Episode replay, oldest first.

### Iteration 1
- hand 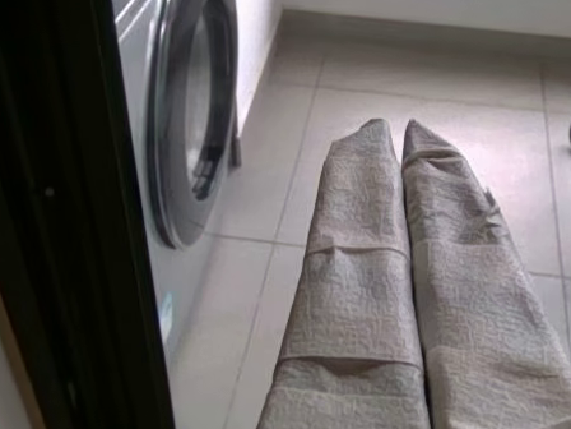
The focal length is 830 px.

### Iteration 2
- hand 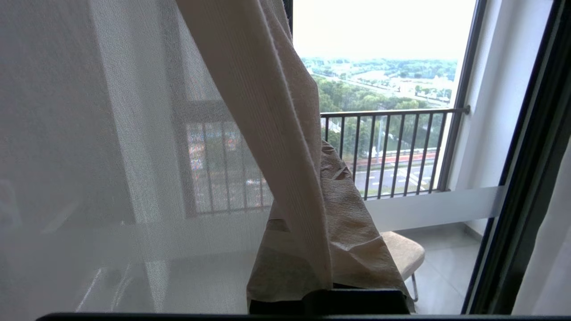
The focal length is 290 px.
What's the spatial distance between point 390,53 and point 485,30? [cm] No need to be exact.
~58 cm
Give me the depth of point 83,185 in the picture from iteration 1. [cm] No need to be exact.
Maybe 74 cm.
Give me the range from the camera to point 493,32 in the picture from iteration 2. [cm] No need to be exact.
175 cm or so.
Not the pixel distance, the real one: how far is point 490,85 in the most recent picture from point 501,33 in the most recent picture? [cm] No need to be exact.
The distance is about 31 cm.
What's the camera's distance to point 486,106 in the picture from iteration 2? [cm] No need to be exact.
I'd estimate 192 cm.
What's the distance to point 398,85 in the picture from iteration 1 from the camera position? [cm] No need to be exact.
It's about 199 cm away.
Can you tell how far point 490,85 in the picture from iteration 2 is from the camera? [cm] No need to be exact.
I'd estimate 186 cm.
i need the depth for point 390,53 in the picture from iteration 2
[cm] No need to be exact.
Looks like 185 cm.
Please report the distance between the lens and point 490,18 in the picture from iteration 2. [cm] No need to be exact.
That's 176 cm.
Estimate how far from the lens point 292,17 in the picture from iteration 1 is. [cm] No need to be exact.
It's 215 cm away.
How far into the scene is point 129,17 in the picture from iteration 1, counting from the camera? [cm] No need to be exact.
The depth is 96 cm.
